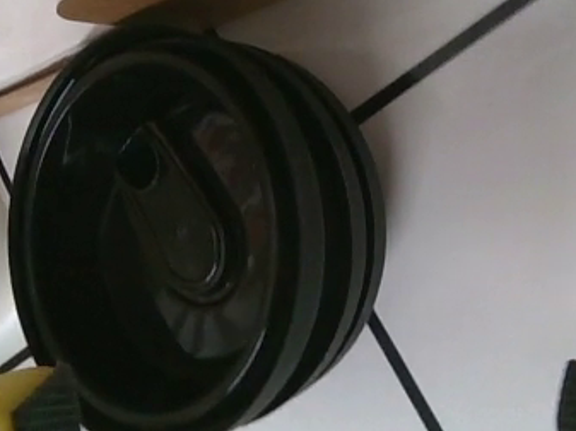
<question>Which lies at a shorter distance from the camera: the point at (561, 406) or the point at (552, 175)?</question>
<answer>point at (561, 406)</answer>
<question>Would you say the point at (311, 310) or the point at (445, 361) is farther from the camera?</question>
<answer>point at (445, 361)</answer>
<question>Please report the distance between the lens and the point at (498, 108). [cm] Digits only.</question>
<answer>14.8</answer>
